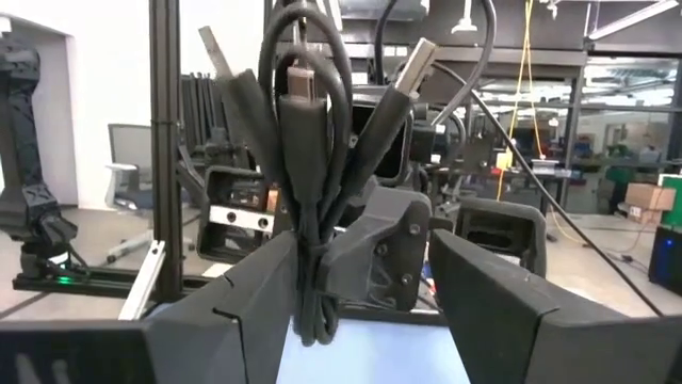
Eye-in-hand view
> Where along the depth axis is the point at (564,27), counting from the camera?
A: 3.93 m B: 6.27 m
A
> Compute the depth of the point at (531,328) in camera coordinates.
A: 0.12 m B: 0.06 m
B
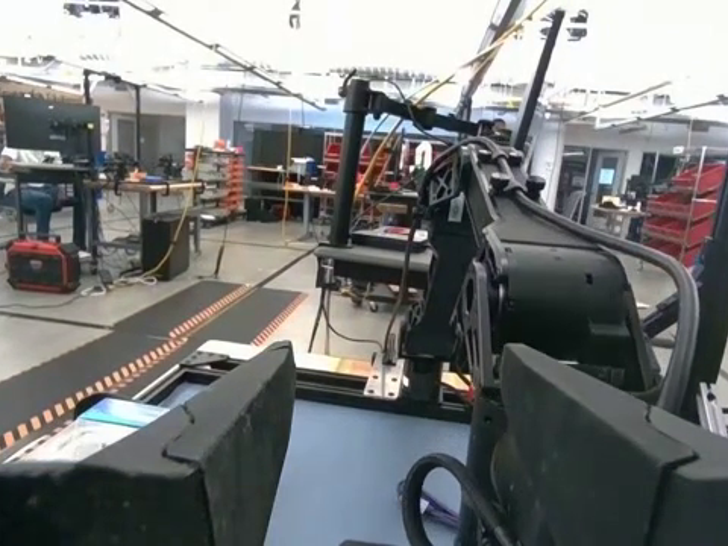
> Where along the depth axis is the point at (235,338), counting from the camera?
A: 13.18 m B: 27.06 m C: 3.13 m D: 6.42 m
C
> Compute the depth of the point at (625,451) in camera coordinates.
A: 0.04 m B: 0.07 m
B
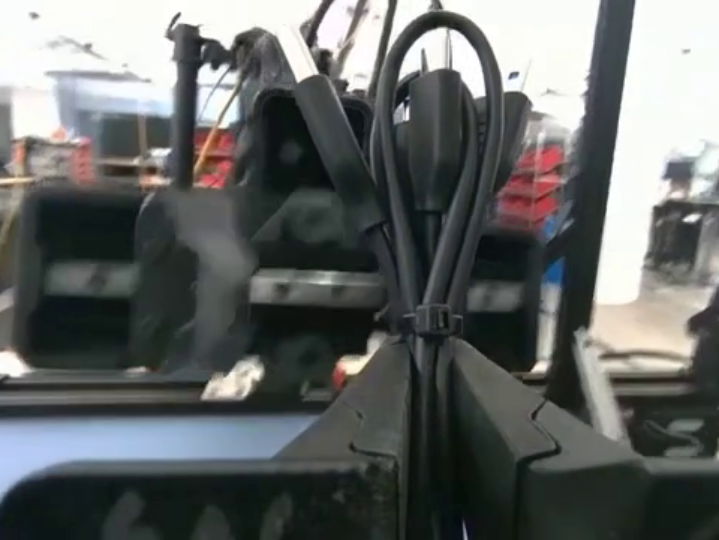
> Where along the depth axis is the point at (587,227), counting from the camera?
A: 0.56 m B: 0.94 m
A
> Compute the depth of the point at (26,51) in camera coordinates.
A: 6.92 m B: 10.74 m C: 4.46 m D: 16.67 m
C
